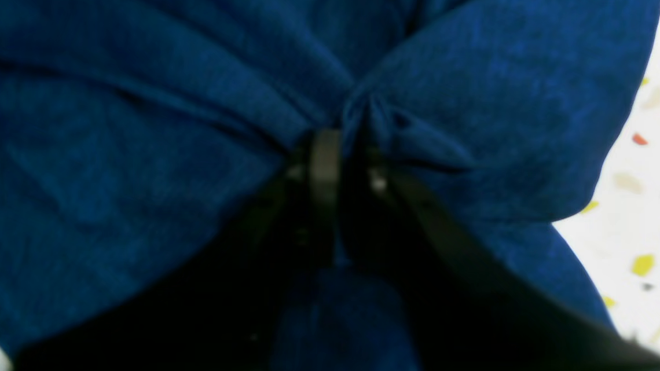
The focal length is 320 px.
**Tell me the distance between the spot at pixel (400, 100) and the spot at pixel (404, 60). Give it in cm.**
1.5

**How far off is the spot at pixel (404, 60) from whoever took this picture in cm?**
11.4

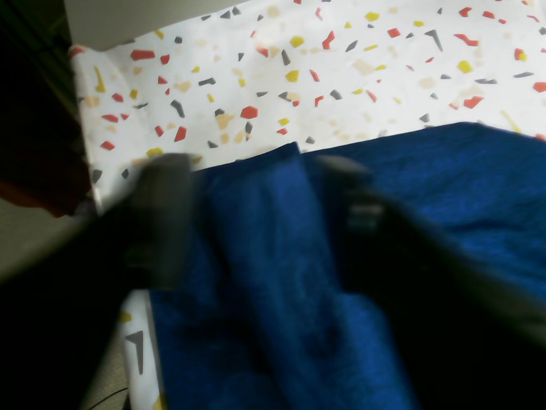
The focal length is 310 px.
**Tell me the distance between the spot at pixel (275, 380) and the spot at pixel (194, 115). Give it in cm.**
20.0

**How far off is the spot at pixel (135, 132) from whoever took this picture in cm?**
24.2

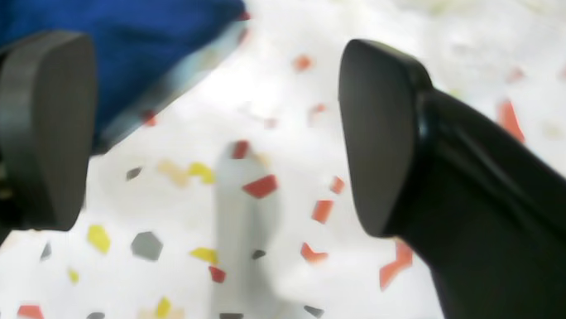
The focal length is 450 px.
**Tell me the distance between the spot at pixel (166, 226) and the spot at pixel (495, 145). Give it in cm.**
15.4

**How far off is the spot at pixel (495, 145) from whoever took this picture in cm?**
7.5

